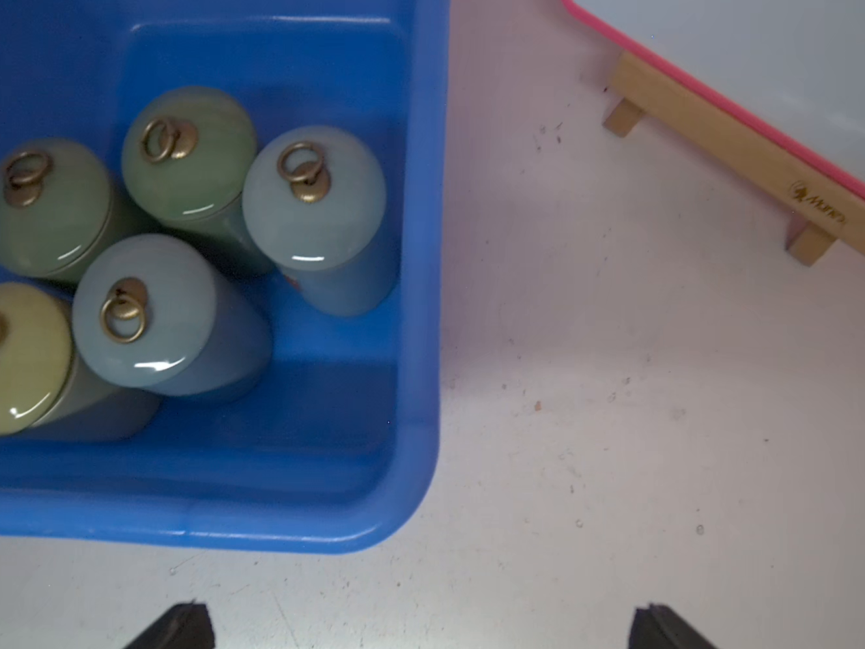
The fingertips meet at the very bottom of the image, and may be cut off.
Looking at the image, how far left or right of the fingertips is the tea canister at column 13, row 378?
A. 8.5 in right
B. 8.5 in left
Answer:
B
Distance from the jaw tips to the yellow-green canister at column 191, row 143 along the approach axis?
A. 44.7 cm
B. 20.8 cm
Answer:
B
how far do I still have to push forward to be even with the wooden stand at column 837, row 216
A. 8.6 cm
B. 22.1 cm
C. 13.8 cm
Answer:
B
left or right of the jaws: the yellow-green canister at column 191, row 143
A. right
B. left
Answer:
B
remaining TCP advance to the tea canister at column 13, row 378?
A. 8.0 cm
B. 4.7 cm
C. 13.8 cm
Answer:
C
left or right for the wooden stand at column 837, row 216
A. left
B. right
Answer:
B
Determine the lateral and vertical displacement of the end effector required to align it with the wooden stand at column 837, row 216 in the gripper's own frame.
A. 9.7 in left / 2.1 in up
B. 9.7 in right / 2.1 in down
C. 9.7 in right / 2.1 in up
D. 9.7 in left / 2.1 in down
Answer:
C
